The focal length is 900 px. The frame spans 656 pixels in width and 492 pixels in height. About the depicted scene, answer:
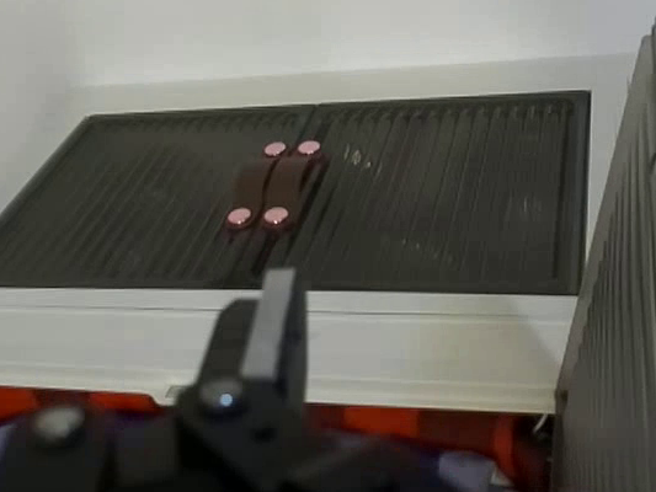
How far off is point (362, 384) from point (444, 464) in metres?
0.054

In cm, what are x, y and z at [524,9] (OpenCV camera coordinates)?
(13.9, -16.7, 62.3)

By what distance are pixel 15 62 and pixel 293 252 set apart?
38.9cm

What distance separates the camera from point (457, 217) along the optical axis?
0.519 meters

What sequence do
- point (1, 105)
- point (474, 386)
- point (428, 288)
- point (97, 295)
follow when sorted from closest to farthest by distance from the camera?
point (474, 386), point (428, 288), point (97, 295), point (1, 105)

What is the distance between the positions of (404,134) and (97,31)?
0.952 ft

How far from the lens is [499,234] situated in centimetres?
49.8

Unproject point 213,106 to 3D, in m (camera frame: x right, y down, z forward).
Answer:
(-0.088, -0.109, 0.705)

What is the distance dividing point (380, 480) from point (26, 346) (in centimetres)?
46.0

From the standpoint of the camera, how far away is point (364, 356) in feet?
1.449

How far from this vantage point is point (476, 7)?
0.632m

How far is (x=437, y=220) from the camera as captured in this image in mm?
519

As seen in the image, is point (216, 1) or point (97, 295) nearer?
point (97, 295)

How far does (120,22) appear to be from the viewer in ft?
2.380

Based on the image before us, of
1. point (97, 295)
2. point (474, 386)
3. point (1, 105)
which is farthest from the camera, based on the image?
point (1, 105)

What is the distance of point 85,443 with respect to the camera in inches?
4.21

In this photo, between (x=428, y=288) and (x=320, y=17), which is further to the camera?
(x=320, y=17)

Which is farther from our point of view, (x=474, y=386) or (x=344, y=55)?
(x=344, y=55)

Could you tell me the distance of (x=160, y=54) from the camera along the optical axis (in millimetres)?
735

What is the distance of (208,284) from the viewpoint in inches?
20.59

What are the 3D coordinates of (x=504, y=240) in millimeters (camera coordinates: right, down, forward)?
(97, -3, 490)

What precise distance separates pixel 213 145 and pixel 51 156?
0.440 ft

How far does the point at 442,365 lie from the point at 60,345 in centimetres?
21.8
